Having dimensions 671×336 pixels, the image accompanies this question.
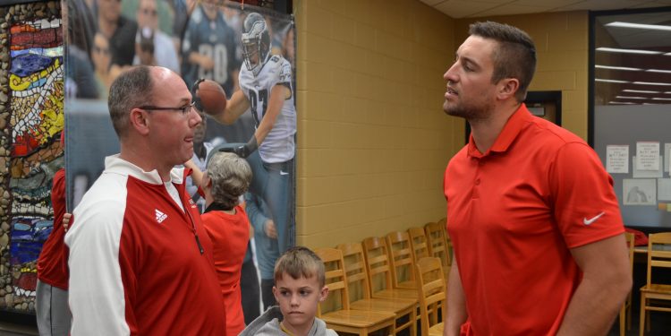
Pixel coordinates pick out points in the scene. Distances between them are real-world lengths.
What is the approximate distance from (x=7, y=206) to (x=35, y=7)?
157 cm

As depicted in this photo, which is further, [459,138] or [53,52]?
[459,138]

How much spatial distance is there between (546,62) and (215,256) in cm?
569

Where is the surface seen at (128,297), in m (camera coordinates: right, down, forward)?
(-0.45, 0.28, 1.66)

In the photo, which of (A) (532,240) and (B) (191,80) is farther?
(B) (191,80)

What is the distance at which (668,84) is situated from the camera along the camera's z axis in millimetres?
7418

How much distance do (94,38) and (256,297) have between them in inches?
72.9

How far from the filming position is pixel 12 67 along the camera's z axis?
5.95 m

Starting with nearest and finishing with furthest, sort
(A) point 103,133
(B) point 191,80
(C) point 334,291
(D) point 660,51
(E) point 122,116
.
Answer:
(E) point 122,116 < (A) point 103,133 < (B) point 191,80 < (C) point 334,291 < (D) point 660,51

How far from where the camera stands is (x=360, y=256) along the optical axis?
5.83 meters

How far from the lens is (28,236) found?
594 centimetres

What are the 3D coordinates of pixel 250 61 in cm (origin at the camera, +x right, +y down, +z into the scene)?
(-51, -64, 453)

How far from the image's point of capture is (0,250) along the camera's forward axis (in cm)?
605

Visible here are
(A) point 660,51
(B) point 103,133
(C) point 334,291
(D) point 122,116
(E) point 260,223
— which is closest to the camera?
(D) point 122,116

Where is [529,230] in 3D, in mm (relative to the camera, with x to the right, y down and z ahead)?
(463, 150, 1816)

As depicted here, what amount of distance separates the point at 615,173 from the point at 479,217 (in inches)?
247

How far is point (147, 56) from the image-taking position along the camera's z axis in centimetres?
360

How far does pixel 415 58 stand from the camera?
7.21 meters

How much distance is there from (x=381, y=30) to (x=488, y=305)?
476 centimetres

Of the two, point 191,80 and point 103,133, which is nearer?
point 103,133

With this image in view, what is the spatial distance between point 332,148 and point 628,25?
12.5 ft

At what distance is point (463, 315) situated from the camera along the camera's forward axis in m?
2.19

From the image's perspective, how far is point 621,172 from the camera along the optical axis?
25.0 ft
